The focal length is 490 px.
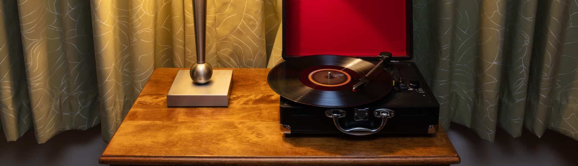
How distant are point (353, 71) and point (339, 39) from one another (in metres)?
0.23

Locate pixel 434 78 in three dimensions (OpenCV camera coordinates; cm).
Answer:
(46, -1, 155)

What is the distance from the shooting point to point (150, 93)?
1.21m

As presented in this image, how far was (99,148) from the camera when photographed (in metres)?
1.61

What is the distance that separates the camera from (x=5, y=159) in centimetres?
153

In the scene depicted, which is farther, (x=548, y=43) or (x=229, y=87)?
(x=548, y=43)

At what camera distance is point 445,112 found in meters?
1.56

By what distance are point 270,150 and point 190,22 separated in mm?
635

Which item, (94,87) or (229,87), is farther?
(94,87)

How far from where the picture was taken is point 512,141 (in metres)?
1.64

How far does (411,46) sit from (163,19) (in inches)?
28.9

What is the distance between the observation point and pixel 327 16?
1317mm

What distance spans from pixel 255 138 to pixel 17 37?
91 cm

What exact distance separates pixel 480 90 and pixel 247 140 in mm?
882

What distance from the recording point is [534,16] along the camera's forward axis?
1.39 m

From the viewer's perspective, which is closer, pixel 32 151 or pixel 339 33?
pixel 339 33

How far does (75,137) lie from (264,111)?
0.85 m

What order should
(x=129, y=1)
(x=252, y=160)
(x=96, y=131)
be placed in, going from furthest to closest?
(x=96, y=131) > (x=129, y=1) > (x=252, y=160)

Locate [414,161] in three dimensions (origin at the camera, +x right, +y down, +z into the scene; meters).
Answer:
(0.24, 0.15, 0.92)

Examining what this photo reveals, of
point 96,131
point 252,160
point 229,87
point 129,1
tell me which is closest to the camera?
point 252,160

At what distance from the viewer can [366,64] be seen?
1.13m

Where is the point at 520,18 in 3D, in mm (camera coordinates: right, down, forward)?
(668, -185, 1429)

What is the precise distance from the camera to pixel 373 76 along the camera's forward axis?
3.51 feet
